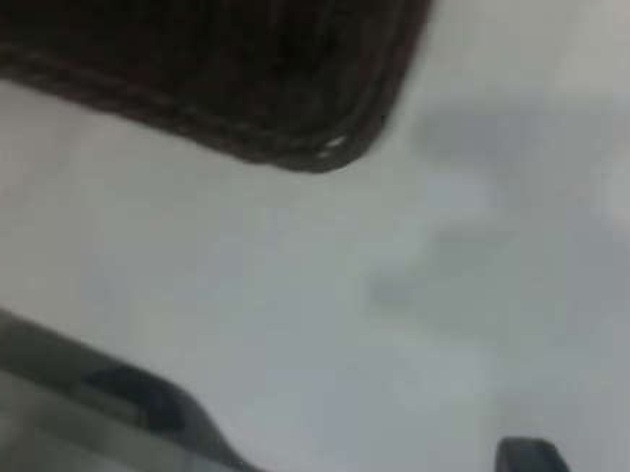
Q: Tell me the depth offset from the surface at 350,97 to the surface at 240,328.
A: ~4.4 inches.
Q: What's the distance between the surface at 350,97 and the surface at 74,127?
A: ~6.9 inches.
Q: Find the depth of the surface at 74,25.
A: ~15.4 inches.
Q: Camera distance of the surface at 535,199?
A: ~17.1 inches.
Q: Guess how far the surface at 126,168 is from the lens.
A: ~17.9 inches.
Q: distance camera the surface at 460,417
A: ~17.7 inches.
Q: Range to the surface at 74,127?
A: ~17.9 inches.
Q: In the actual world, the surface at 240,328 is how far from the surface at 460,417?
A: ~4.8 inches.
